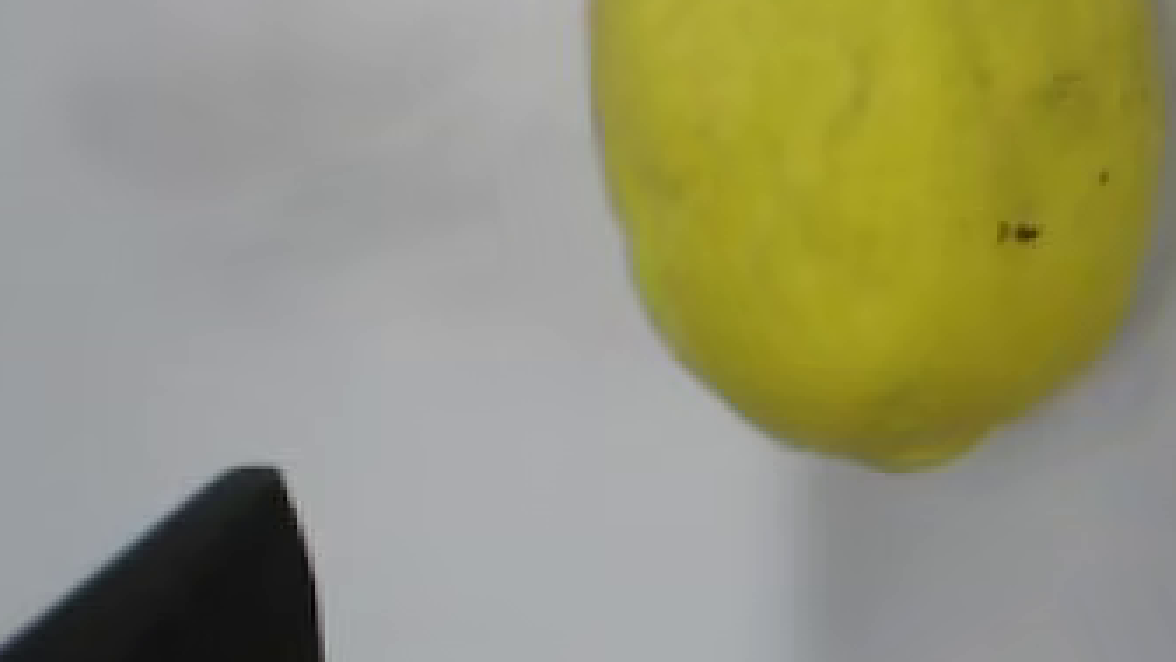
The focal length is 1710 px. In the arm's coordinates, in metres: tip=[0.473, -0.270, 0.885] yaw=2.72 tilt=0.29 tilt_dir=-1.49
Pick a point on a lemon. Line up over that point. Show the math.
Lemon: pixel (876, 64)
Going straight down, the gripper lands at: (878, 423)
Offset right in the picture ≈ 0.000 m
Offset up in the picture ≈ 0.035 m
Picture right, in the arm's axes = (cos(yaw), sin(yaw)) = (cos(2.72), sin(2.72)) = (-0.912, 0.409)
Picture up, in the arm's axes = (-sin(yaw), cos(yaw)) = (-0.409, -0.912)
Move = offset right * picture right + offset up * picture up = 0.000 * (-0.912, 0.409) + 0.035 * (-0.409, -0.912) = (-0.014, -0.032) m
Target = tip + move = (0.473, -0.270) + (-0.014, -0.032) = (0.459, -0.302) m
Length of the move = sqrt((-0.014)^2 + (-0.032)^2) = 0.035 m
Lined up before the move (within 0.02 m)? 0.035 >= 0.02, so no
